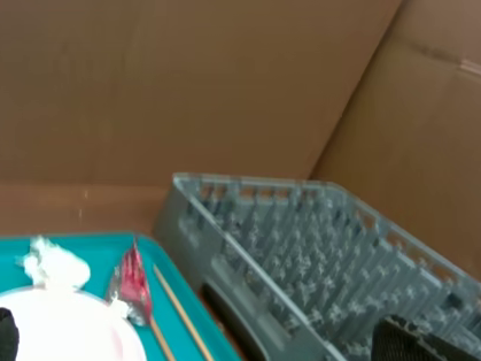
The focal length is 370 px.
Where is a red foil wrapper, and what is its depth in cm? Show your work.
Position in the image: (127, 294)
Edge pixels: (108, 289), (146, 280)
Apparent span = sqrt((146 - 108)**2 + (289 - 280)**2) = 39 px
Physical span ~ 4.9 cm
Distance from the camera = focal length * physical span / apparent span = 370 * 4.9 / 39 = 46.5 cm
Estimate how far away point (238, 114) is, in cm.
82.5
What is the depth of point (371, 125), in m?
1.022
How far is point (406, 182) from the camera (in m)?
0.944
